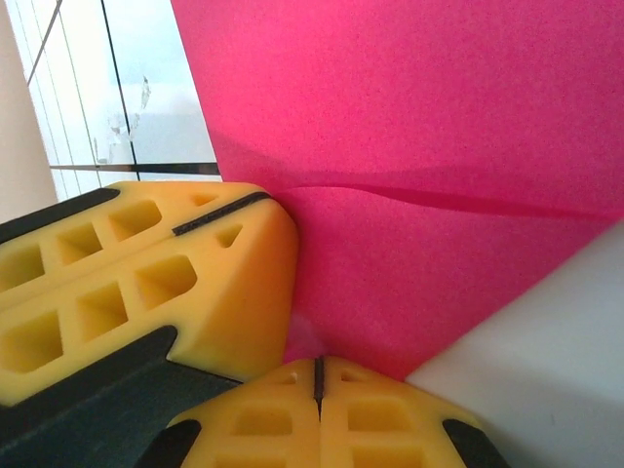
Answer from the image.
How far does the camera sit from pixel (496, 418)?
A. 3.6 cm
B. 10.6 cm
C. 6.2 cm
C
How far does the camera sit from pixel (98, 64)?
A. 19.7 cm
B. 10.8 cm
A
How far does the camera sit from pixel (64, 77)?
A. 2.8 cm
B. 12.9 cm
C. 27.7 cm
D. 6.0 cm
C
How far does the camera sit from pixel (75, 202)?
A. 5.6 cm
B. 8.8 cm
B
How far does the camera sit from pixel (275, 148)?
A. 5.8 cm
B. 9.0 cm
B
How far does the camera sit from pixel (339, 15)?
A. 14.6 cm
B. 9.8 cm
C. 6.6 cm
C
